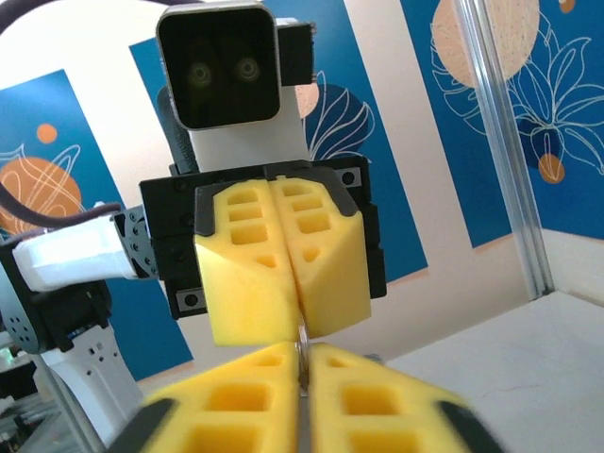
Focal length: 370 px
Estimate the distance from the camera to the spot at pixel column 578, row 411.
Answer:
The depth is 49.4 cm.
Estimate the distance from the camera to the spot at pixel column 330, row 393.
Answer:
The depth is 6.7 cm.
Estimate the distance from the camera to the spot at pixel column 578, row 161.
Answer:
The depth is 63.6 cm.
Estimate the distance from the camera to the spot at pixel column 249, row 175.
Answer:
The depth is 15.4 cm.
